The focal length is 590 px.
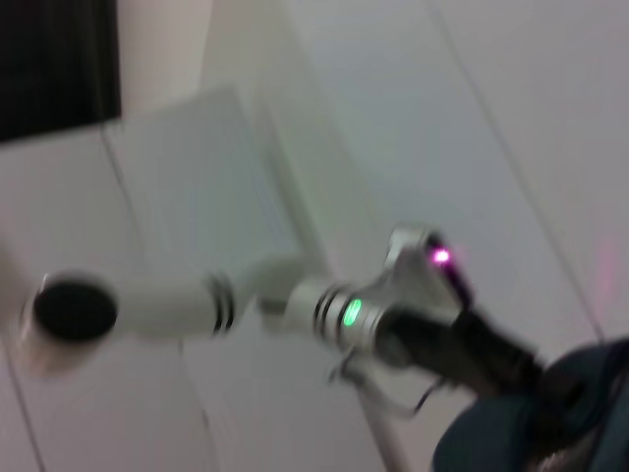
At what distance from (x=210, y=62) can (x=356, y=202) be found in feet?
2.701

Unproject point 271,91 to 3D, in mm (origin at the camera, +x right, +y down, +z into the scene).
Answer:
(-117, -347, 1416)

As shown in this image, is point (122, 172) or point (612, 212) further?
point (122, 172)

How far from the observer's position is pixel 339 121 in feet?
3.772

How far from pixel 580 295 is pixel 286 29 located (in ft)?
2.685

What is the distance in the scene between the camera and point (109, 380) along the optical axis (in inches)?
53.63

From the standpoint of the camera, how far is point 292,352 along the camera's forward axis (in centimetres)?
141.1

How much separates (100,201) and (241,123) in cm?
39.7

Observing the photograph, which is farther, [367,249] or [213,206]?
[213,206]

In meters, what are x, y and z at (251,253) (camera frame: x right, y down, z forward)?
(-0.171, 0.037, 1.451)

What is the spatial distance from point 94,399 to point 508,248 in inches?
39.04

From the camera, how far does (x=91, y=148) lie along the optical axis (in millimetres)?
1505

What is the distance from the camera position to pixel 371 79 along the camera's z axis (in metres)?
1.011

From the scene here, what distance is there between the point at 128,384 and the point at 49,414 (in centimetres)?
17.3

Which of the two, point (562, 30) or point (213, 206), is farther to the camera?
point (213, 206)

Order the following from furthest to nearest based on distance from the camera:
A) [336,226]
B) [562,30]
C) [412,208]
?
[336,226] > [412,208] > [562,30]

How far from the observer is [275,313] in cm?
56.3

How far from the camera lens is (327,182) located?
127.4 cm

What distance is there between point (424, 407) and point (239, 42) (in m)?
0.982

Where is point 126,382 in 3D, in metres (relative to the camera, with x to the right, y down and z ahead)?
(-0.444, 0.328, 1.366)

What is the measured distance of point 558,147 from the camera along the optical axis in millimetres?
701

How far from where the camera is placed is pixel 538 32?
2.229ft

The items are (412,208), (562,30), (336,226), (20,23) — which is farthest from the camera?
(20,23)
